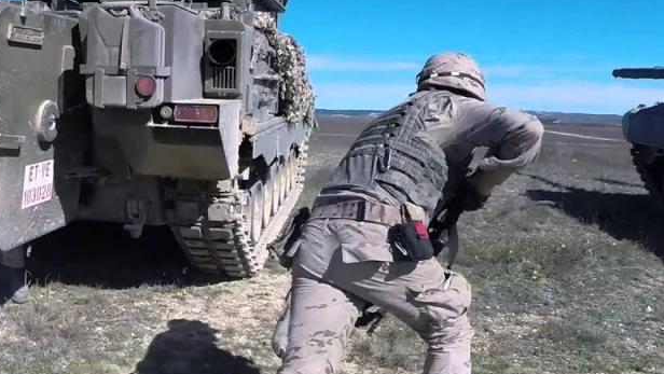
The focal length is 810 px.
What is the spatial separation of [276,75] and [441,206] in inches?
133

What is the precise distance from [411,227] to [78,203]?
314 cm

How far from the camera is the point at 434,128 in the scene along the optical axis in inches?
128

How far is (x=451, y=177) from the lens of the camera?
348 cm

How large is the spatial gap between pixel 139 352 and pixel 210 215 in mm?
1179

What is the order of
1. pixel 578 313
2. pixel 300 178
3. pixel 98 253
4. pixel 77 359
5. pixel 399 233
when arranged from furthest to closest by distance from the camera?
pixel 300 178 → pixel 98 253 → pixel 578 313 → pixel 77 359 → pixel 399 233

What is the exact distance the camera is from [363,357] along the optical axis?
4703 mm

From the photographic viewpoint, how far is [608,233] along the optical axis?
918 centimetres

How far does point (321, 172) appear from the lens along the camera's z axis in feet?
46.6

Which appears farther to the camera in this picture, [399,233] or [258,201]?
[258,201]

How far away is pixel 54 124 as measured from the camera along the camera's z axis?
4.66 m

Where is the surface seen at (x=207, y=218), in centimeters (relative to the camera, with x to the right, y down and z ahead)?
(-86, 22, 557)

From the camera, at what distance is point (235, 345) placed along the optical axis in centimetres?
487

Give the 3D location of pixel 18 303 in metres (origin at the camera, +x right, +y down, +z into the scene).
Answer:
(-2.12, 0.79, 5.40)

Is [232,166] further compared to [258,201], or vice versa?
[258,201]

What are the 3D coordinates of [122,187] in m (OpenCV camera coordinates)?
(-1.45, 0.00, 5.53)

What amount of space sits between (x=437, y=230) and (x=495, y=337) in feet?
6.20

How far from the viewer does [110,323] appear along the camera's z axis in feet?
16.8

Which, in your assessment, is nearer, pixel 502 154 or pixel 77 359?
pixel 502 154

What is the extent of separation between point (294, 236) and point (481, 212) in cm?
690

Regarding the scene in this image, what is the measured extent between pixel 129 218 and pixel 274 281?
1.42m

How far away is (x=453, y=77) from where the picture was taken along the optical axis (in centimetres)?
335

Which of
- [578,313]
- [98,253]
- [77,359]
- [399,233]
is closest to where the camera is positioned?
[399,233]
